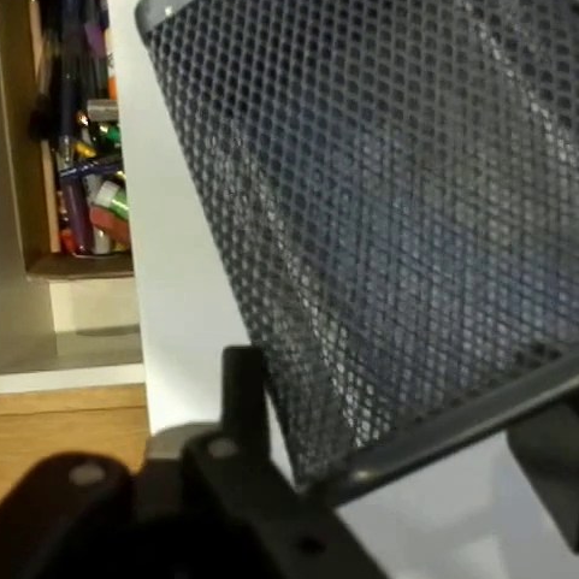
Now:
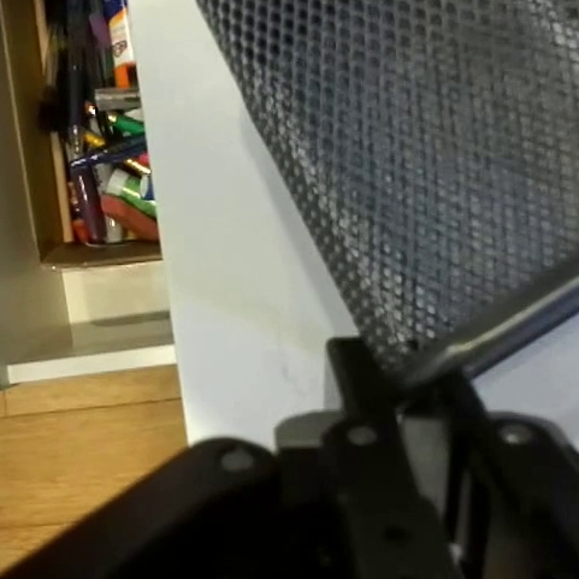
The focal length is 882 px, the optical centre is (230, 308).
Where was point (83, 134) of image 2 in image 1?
[74, 144]
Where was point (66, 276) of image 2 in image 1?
[53, 286]
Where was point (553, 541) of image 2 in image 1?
on the gripper
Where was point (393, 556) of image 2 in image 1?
on the gripper
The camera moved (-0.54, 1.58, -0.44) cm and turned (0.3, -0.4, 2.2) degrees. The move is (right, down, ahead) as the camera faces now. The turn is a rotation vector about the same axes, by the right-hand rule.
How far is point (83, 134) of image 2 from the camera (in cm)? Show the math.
Same point in image 1: (74, 144)
Lens distortion: small
With the camera's turn undone = (74, 144) rotated by (-0.3, 0.4, -2.2) degrees = (74, 155)
Disparity in y = 155 - 134 = 21 px
Pixels from centre = 155 - 308 = -153 px
Depth = (focal length * move down - pixels from centre * move ahead) / disparity = (882 * 1.58 - (-153) * (-0.44)) / 21 = (1393.56 - 67.32) / 21 = 1326.24 / 21 = 63.2 cm
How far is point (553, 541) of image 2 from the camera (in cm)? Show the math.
Same point in image 1: it moves with the camera, so can't triangulate
Depth by eye: about 9.8 cm
